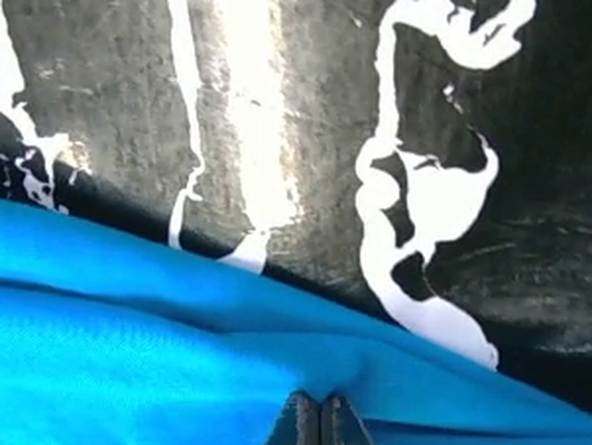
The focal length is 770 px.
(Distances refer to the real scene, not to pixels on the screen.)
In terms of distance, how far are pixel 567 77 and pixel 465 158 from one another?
0.065 feet

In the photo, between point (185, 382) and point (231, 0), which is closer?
point (231, 0)

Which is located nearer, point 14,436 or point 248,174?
point 248,174

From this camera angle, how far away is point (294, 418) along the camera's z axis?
0.125 meters

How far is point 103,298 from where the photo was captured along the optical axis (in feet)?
0.485

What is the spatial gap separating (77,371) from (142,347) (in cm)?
1.6

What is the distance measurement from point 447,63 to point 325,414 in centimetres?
6.1

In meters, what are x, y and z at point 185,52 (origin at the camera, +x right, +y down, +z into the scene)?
(-0.018, -0.027, 0.130)

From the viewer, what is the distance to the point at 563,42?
11.1 cm

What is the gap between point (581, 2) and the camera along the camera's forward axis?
108 mm

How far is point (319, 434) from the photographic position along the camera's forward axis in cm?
12.1

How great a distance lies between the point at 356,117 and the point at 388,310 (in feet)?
0.123

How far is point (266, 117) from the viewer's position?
13.1 centimetres

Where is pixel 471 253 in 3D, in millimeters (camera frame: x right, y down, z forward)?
(30, 5, 132)

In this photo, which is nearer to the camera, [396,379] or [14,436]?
[396,379]

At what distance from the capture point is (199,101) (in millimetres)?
133

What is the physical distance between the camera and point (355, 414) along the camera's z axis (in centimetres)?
12.9

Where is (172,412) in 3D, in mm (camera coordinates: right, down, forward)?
(-25, 38, 151)

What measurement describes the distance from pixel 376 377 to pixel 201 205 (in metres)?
0.045

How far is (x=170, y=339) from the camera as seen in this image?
0.143m

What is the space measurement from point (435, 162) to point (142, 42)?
0.170 ft
